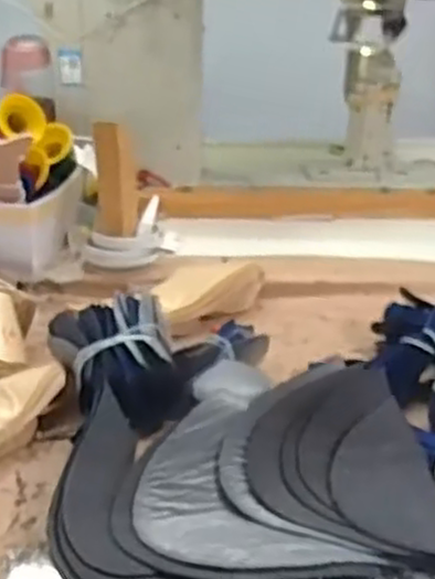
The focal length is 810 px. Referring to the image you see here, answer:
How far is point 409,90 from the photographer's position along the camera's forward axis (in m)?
2.33

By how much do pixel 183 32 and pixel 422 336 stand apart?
0.54 metres

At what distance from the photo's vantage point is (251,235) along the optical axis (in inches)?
41.68

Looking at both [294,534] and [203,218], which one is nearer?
[294,534]

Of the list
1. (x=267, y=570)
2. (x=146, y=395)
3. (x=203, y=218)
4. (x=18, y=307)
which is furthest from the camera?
(x=203, y=218)

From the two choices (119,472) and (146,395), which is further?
(146,395)

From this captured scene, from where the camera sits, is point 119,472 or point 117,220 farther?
point 117,220

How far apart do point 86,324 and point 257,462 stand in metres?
0.22

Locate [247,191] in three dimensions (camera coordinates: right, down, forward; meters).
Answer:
(0.041, -0.132, 1.091)

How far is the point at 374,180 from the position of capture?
1132 millimetres

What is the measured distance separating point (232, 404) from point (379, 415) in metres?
0.12

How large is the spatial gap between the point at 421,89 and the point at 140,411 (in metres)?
1.87

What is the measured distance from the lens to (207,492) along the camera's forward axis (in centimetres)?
60.2

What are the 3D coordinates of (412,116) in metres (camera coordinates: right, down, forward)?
(0.568, -0.504, 2.356)

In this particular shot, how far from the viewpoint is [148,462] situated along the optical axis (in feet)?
2.01

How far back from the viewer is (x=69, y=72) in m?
1.07

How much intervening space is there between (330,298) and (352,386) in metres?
0.27

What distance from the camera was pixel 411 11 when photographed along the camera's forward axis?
2192 millimetres

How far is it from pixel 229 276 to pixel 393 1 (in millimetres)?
442

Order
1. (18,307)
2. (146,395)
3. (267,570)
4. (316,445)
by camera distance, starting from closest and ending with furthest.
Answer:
(267,570) < (316,445) < (146,395) < (18,307)

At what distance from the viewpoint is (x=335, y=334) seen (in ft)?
2.80

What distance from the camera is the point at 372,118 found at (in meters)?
1.14

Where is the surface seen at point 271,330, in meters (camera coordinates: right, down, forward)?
(0.058, 0.044, 0.865)
